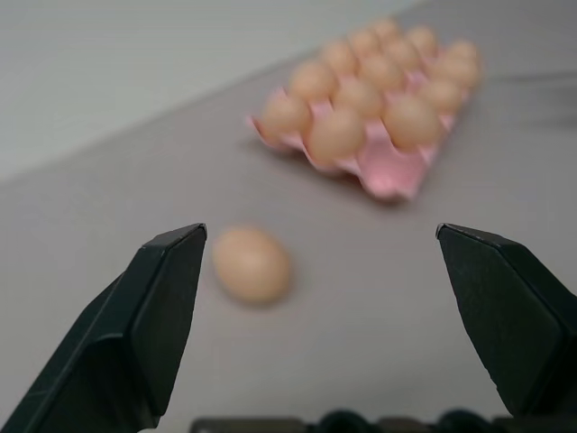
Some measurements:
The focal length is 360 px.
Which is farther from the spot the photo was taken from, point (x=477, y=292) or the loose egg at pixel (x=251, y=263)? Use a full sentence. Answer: As for point (x=477, y=292) and the loose egg at pixel (x=251, y=263), the farther away is the loose egg at pixel (x=251, y=263).
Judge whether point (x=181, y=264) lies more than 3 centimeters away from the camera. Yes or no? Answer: yes
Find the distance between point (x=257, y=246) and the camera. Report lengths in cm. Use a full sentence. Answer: In camera coordinates, point (x=257, y=246) has a depth of 19.0 centimeters.
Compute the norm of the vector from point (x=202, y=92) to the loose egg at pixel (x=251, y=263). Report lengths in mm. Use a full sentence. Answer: The loose egg at pixel (x=251, y=263) lies at a distance from point (x=202, y=92) of about 237 millimeters.
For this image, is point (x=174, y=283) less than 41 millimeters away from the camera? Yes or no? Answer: no
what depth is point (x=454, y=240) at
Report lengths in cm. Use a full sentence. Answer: The camera is separated from point (x=454, y=240) by 9.4 centimeters.
